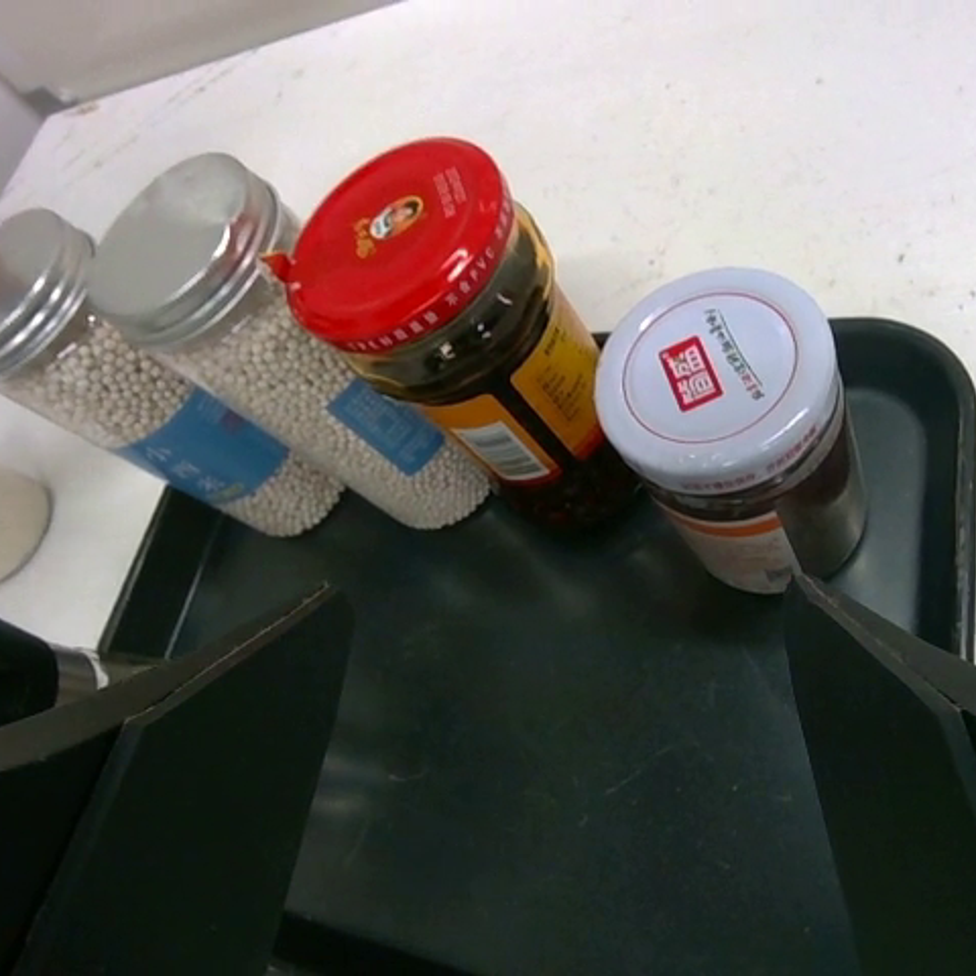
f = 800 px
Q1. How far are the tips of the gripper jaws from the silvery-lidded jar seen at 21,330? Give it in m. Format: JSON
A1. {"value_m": 0.203}

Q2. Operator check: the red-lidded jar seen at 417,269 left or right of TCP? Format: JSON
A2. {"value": "left"}

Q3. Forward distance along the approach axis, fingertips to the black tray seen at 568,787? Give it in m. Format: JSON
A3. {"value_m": 0.015}

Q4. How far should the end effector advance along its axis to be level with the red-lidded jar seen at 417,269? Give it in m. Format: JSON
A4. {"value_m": 0.085}

